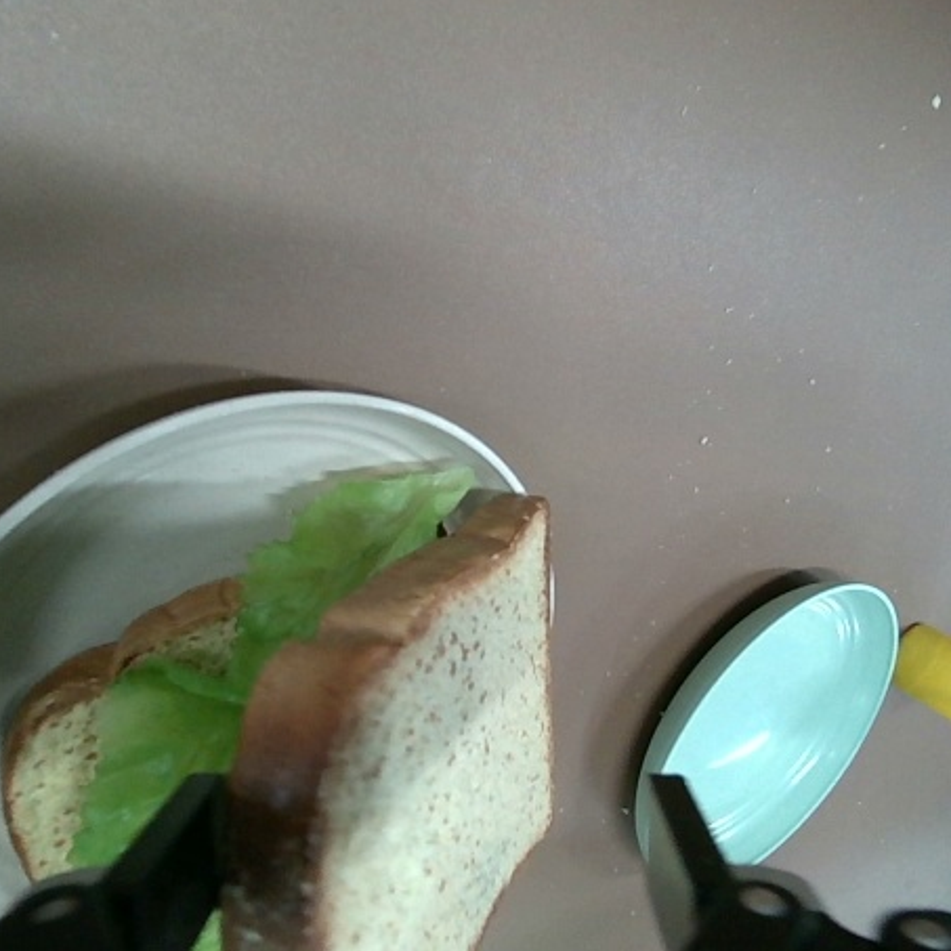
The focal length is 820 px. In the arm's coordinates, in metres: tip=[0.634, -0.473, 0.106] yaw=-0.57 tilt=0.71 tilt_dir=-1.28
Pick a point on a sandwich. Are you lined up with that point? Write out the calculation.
Sandwich: at (360, 681)
Spot straight below the gripper: (438, 799)
Offset right in the image ≈ -0.015 m
Offset up in the image ≈ 0.042 m
Image right, in the arm's axes = (cos(yaw), sin(yaw)) = (cos(-0.57), sin(-0.57)) = (0.842, -0.540)
Image up, in the arm's axes = (-sin(yaw), cos(yaw)) = (0.540, 0.842)
Move = offset right × image right + offset up × image up = -0.015 × (0.842, -0.540) + 0.042 × (0.540, 0.842) = (0.010, 0.043) m
Goal = tip + move = (0.634, -0.473) + (0.010, 0.043) = (0.644, -0.430) m
Distance to move = √(0.010² + 0.043²) = 0.044 m
Lined up (within 0.02 m)? 0.044 ≥ 0.02, so no
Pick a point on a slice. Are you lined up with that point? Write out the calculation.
Slice: at (391, 775)
Spot straight below the gripper: (438, 799)
Offset right in the image ≈ -0.014 m
Offset up in the image ≈ 0.023 m
Image right, in the arm's axes = (cos(yaw), sin(yaw)) = (cos(-0.57), sin(-0.57)) = (0.842, -0.540)
Image up, in the arm's axes = (-sin(yaw), cos(yaw)) = (0.540, 0.842)
Move = offset right × image right + offset up × image up = -0.014 × (0.842, -0.540) + 0.023 × (0.540, 0.842) = (0.001, 0.027) m
Goal = tip + move = (0.634, -0.473) + (0.001, 0.027) = (0.635, -0.446) m
Distance to move = √(0.001² + 0.027²) = 0.027 m
Lined up (within 0.02 m)? 0.027 ≥ 0.02, so no
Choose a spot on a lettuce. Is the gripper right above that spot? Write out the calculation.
Lettuce: at (168, 719)
Spot straight below the gripper: (438, 799)
Offset right in the image ≈ -0.039 m
Offset up in the image ≈ -0.021 m (as if seen from straight overhead; perspective puts the point's pixel above the landing spot)
Image right, in the arm's axes = (cos(yaw), sin(yaw)) = (cos(-0.57), sin(-0.57)) = (0.842, -0.540)
Image up, in the arm's axes = (-sin(yaw), cos(yaw)) = (0.540, 0.842)
Move = offset right × image right + offset up × image up = -0.039 × (0.842, -0.540) + (-0.021) × (0.540, 0.842) = (-0.044, 0.003) m
Goal = tip + move = (0.634, -0.473) + (-0.044, 0.003) = (0.590, -0.470) m
Distance to move = √((-0.044)² + 0.003²) = 0.044 m
Lined up (within 0.02 m)? 0.044 ≥ 0.02, so no
